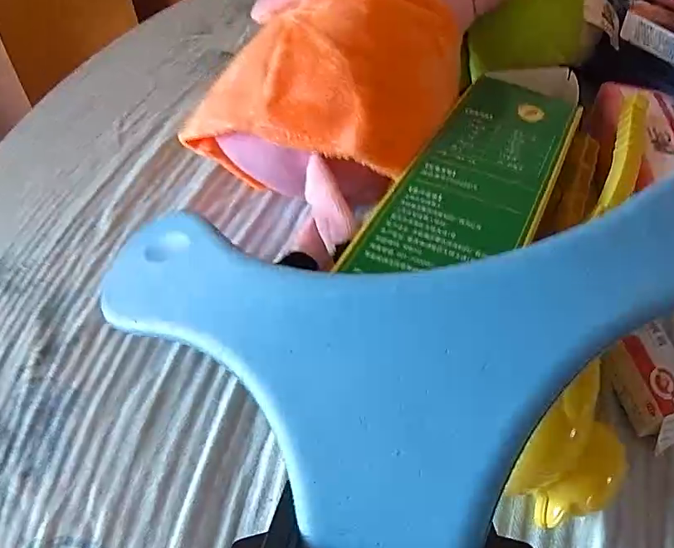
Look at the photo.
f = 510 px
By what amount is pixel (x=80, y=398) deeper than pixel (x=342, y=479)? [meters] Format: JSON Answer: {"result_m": 0.102}
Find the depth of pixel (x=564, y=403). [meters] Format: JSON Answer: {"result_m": 0.131}
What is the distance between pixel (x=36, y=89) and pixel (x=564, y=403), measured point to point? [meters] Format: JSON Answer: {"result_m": 0.886}
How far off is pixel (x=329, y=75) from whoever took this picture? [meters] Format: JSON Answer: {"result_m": 0.186}
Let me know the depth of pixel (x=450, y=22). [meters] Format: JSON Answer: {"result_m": 0.208}
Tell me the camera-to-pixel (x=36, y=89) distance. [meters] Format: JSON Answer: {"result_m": 0.710}
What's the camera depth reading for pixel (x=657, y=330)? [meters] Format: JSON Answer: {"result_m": 0.169}
